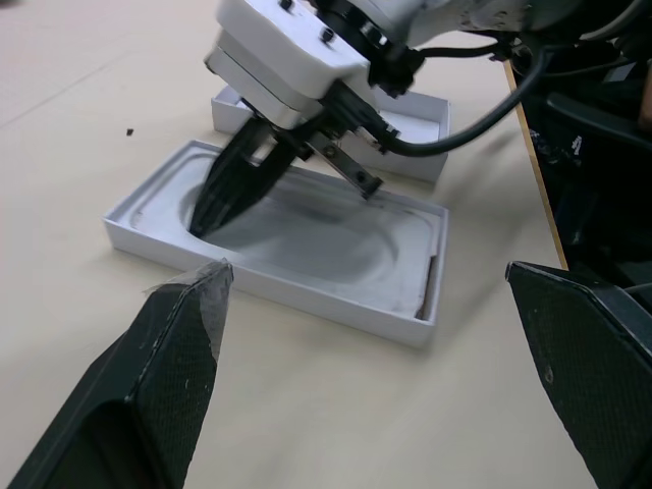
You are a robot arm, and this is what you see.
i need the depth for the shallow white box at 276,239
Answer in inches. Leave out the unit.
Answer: 9.1
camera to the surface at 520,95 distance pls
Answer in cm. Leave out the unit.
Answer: 21.4
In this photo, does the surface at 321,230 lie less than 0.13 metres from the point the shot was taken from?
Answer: no
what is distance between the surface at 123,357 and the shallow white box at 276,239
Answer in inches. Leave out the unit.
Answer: 6.8
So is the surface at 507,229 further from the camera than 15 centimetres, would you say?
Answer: yes
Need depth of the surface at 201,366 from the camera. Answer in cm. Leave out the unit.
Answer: 8.0
